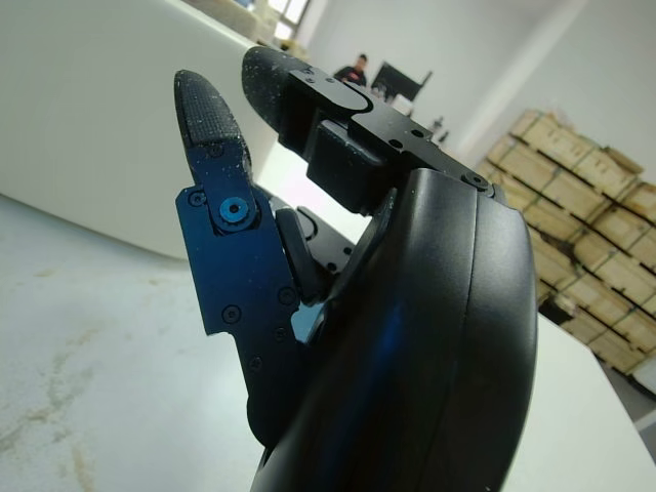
Which is the more faraway one, pixel x=24, y=131 or pixel x=604, y=402? -> Pixel x=604, y=402.
Tell me how far into the scene pixel x=263, y=329 sits, measured from the camera. (Unit: inches) Roughly is fine. -> 3 in.
Please tell me the depth of pixel x=24, y=242 as seen from the camera. (Unit: inches) Roughly is fine. -> 7 in.
camera distance: pixel x=606, y=77 less than pixel x=127, y=345? -> Nope.
the depth at pixel x=100, y=34? (Unit: inches) Roughly is fine. -> 6 in.
